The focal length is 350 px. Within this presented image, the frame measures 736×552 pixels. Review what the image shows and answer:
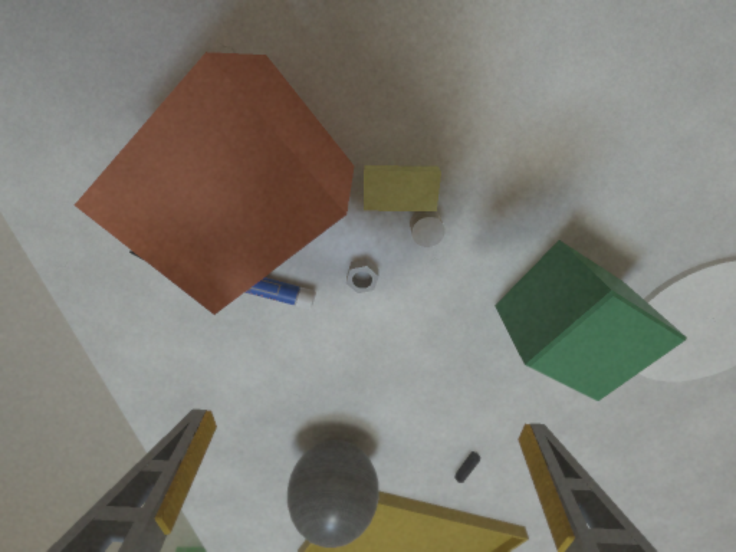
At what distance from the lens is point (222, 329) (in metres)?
0.22

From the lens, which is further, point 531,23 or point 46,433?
point 46,433

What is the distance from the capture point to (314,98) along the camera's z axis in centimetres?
15.2

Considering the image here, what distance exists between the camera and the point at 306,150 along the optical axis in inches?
4.60

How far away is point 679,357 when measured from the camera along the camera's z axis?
0.737 ft

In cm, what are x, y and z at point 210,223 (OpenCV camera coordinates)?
(-5.2, -1.7, 11.6)

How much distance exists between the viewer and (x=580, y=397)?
251 mm

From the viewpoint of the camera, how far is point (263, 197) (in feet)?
0.36

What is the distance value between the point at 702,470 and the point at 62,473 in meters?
2.16

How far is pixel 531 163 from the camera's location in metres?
0.17

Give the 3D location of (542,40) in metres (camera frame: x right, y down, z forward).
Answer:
(0.070, -0.094, 0.140)

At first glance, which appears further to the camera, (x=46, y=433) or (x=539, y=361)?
(x=46, y=433)

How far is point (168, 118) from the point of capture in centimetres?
9.9

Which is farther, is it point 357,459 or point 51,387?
point 51,387

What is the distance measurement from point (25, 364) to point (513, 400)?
158.4 centimetres

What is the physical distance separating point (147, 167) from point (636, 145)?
0.655 feet

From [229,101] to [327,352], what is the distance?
0.17m
